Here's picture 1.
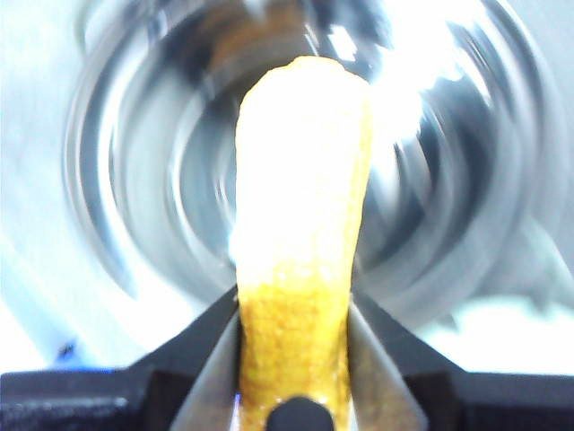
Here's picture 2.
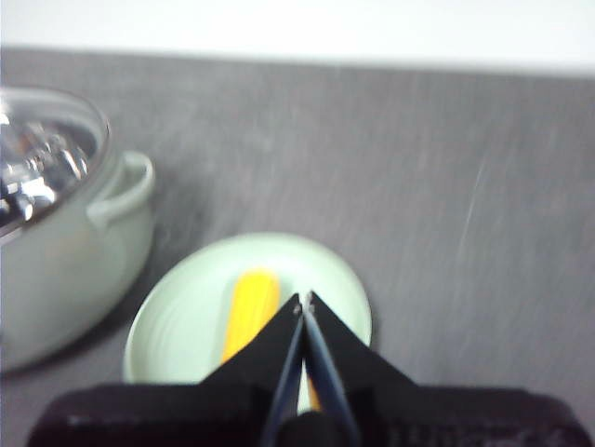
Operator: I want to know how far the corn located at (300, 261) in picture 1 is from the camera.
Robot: Along the camera's viewing axis, the corn located at (300, 261) in picture 1 is 107 mm out.
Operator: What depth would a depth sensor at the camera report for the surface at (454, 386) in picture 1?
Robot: The camera sees the surface at (454, 386) in picture 1 at a depth of 69 mm.
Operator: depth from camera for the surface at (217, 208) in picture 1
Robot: The distance from the camera to the surface at (217, 208) in picture 1 is 293 mm.
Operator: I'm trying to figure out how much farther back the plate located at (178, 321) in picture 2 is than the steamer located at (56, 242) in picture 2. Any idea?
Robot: The front-to-back separation from the steamer located at (56, 242) in picture 2 back to the plate located at (178, 321) in picture 2 is 77 mm.
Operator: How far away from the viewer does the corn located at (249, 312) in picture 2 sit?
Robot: The corn located at (249, 312) in picture 2 lies at roughly 342 mm from the camera.
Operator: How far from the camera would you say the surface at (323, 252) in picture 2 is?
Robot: Seen from the camera, the surface at (323, 252) in picture 2 lies at a depth of 405 mm.
